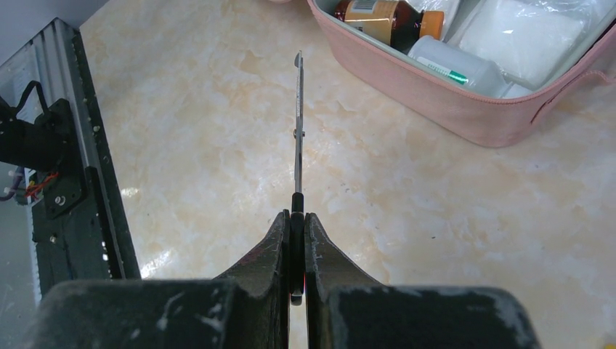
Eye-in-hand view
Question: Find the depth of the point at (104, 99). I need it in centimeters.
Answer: Roughly 48.7cm from the viewpoint.

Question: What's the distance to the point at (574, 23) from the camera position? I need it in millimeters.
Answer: The camera is 249mm from the point at (574, 23).

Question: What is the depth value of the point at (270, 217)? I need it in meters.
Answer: 0.332m.

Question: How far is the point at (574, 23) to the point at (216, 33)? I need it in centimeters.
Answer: They're about 39.7cm apart.

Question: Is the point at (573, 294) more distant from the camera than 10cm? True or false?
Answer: true

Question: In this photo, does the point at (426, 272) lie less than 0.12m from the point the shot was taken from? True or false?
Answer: false

